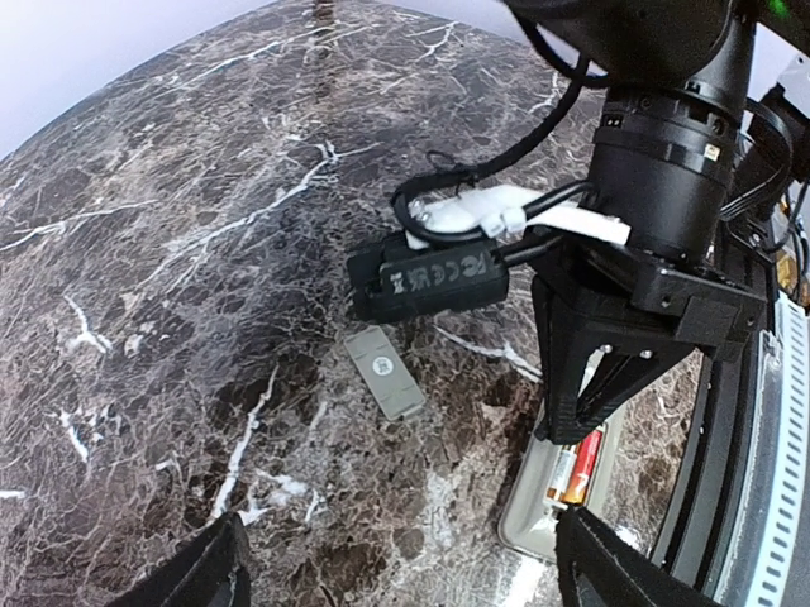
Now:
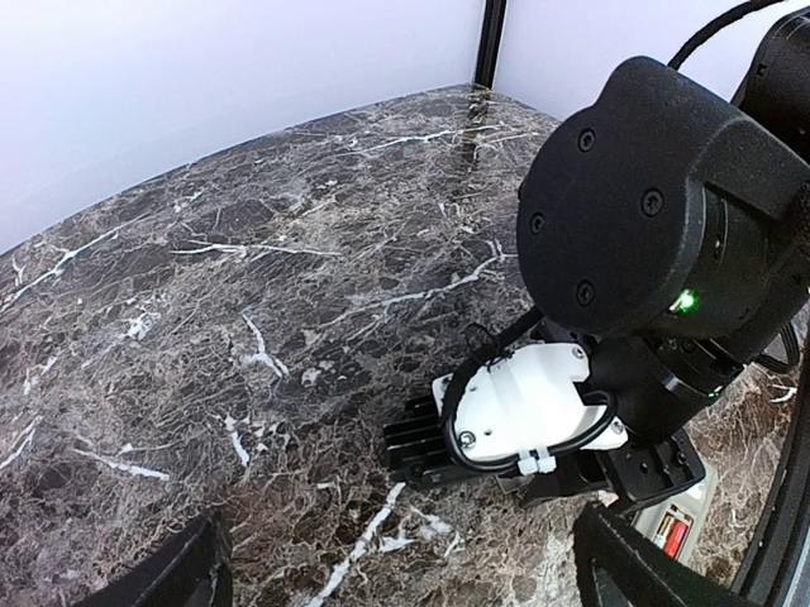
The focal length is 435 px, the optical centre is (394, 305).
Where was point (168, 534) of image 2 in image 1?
[37, 555]
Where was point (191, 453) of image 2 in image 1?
[37, 461]
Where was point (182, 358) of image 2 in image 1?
[16, 361]
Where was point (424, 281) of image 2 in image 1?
[246, 205]
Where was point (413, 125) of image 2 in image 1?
[238, 45]
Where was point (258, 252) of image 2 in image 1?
[76, 223]
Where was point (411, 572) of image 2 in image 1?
[273, 546]
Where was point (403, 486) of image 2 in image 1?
[243, 447]
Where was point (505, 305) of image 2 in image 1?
[340, 210]
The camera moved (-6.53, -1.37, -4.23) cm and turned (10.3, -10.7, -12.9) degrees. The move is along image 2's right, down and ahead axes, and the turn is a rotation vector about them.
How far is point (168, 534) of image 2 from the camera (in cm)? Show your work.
In image 1: (37, 555)
Lens distortion: too large to triangulate
Depth ~ 21.6 cm
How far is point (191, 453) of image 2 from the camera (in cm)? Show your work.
In image 1: (37, 461)
Lens distortion: too large to triangulate
Depth ~ 25.4 cm
